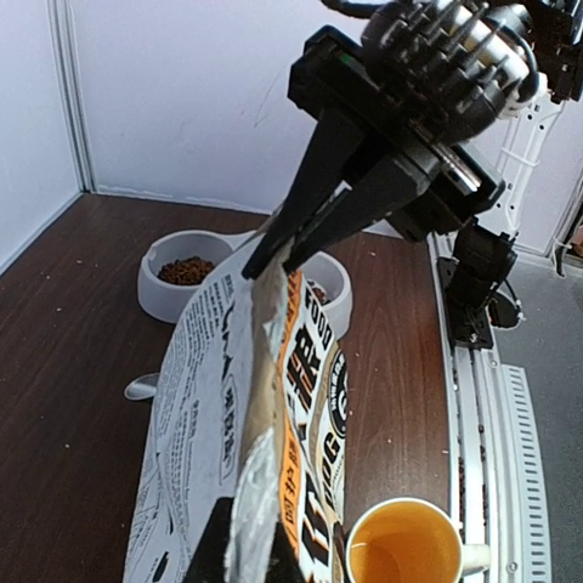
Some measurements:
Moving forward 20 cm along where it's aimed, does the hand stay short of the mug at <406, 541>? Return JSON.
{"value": false}
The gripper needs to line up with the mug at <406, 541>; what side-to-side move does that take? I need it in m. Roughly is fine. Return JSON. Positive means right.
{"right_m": 0.14}
